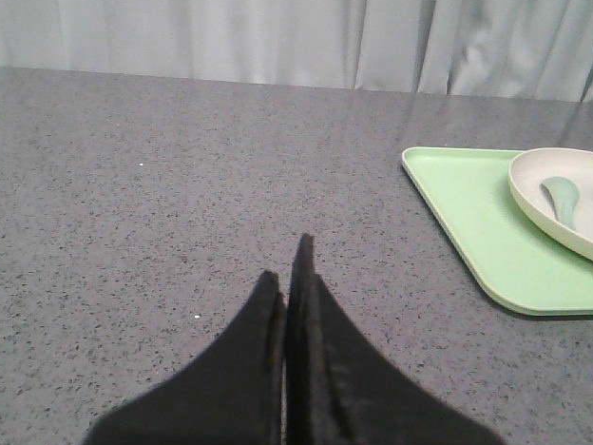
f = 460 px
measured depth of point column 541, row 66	78 cm
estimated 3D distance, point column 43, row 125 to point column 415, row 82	55 cm
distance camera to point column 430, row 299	36 cm
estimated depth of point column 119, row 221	41 cm
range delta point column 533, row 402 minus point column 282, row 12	-38 cm
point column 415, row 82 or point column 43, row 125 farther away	Point column 415, row 82
